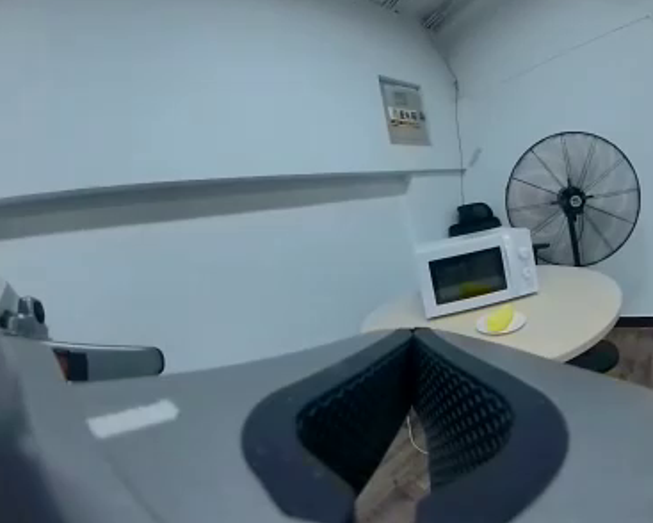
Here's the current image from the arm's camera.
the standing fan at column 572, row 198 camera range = 1.0 m.
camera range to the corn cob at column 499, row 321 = 0.7 m.
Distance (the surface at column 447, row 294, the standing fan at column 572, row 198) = 1.0 m.
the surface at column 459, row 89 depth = 2.0 m.
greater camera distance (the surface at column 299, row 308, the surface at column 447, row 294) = The surface at column 299, row 308.
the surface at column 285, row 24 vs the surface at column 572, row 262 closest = The surface at column 572, row 262.
